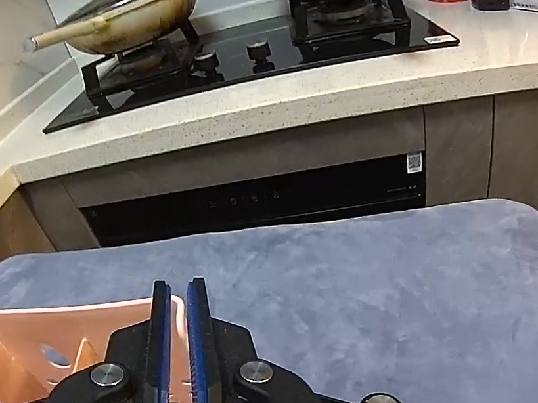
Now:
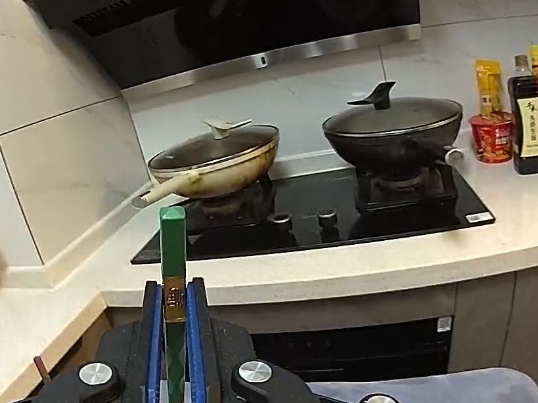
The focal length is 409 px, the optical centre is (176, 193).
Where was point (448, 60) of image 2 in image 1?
out of view
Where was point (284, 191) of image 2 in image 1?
[213, 44]
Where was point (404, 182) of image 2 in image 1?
[346, 14]
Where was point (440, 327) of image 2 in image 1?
[410, 168]
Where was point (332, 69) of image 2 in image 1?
out of view
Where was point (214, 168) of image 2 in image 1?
[122, 11]
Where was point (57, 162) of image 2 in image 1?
out of view
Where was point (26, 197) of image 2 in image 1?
out of view
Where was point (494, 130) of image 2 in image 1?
out of view
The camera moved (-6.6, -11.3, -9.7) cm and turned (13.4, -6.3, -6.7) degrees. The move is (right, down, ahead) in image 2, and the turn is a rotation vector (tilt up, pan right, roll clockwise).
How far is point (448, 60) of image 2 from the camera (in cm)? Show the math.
Same point in image 1: out of view, so can't triangulate
Estimated depth ≈ 89.6 cm
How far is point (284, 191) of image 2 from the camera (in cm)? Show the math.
Same point in image 1: (213, 44)
Lens distortion: too large to triangulate
Estimated depth ≈ 104.3 cm
